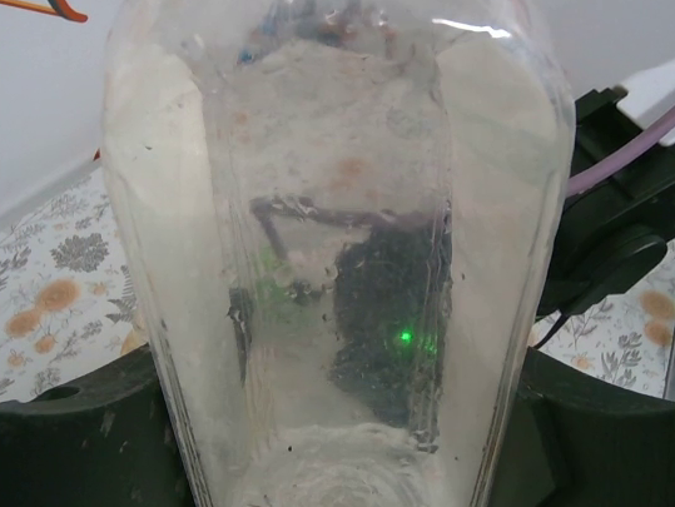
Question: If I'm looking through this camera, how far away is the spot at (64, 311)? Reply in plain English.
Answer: 50.4 cm or so.

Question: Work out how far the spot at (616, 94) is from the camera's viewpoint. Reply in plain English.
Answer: Close to 23.4 cm.

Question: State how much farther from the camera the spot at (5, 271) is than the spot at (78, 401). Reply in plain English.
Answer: The spot at (5, 271) is farther by 46.3 cm.

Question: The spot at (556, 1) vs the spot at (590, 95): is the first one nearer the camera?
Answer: No

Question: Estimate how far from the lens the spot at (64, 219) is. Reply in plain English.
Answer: That's 58.4 cm.

